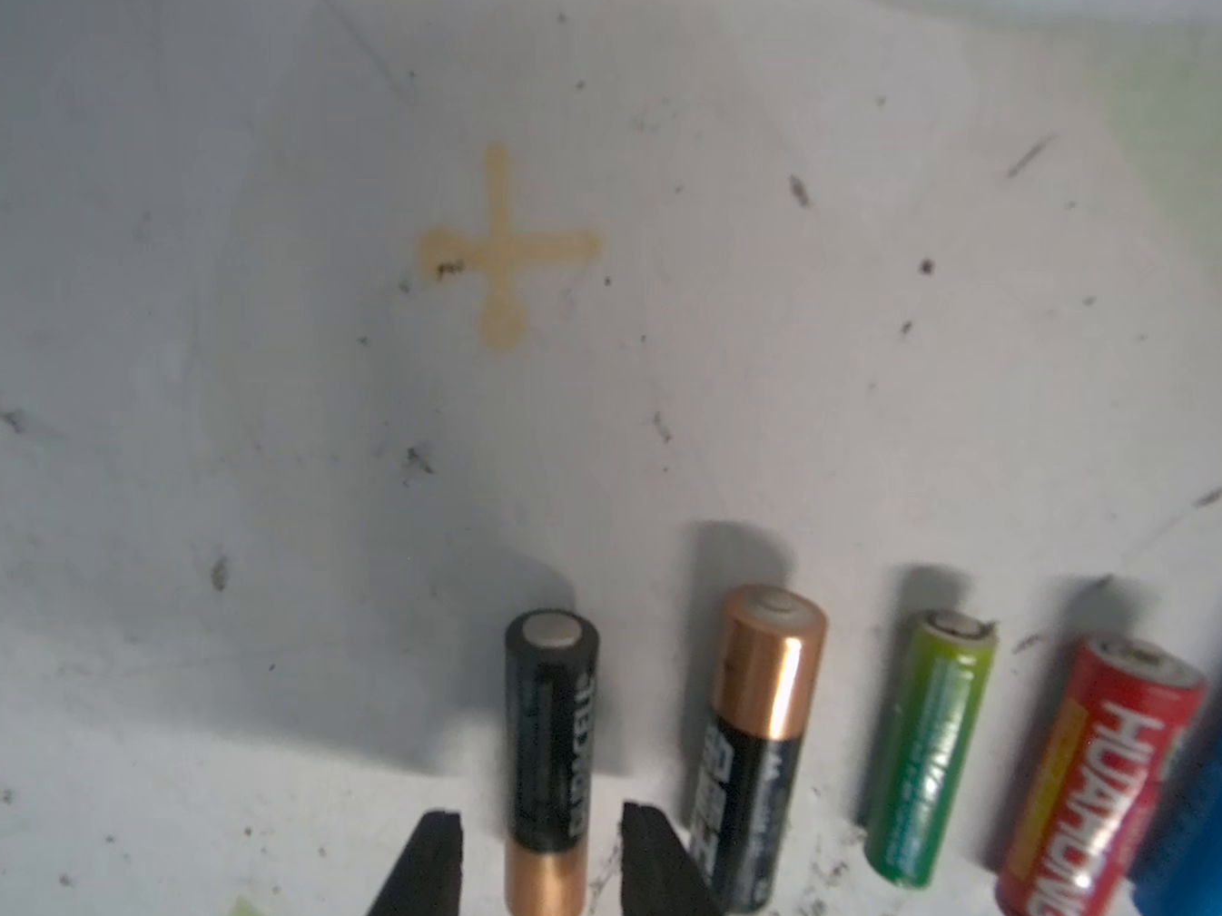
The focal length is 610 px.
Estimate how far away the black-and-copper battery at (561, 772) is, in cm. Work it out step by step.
Real span ≈ 1.2 cm
Opposite edges: (510, 772), (590, 772)
Span in the image = 590 - 510 = 80 px
Distance from the camera = focal length · real span / span in the image = 610 · 1.2 / 80 = 9.2 cm
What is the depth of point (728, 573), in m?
0.09
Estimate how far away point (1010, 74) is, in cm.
7.4
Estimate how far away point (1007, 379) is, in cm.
8.4
